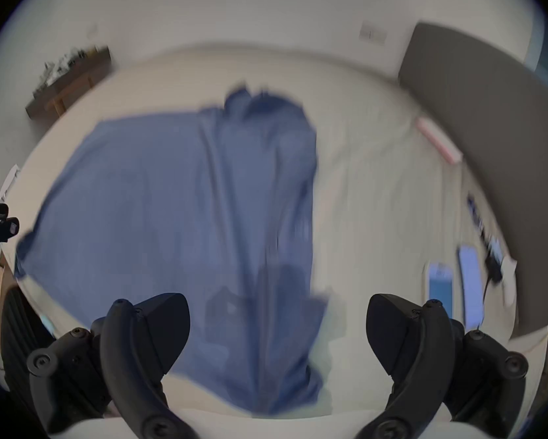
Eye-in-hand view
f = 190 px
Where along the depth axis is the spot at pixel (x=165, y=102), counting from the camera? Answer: 42.3 centimeters
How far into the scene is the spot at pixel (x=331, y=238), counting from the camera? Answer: 25.5 centimeters
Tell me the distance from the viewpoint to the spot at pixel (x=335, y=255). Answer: 24.3 centimeters
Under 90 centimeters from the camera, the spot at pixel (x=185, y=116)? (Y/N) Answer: Y
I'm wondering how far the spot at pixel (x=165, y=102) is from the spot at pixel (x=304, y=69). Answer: 59.5 centimeters
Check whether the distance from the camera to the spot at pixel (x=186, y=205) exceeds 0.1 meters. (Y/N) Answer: Y
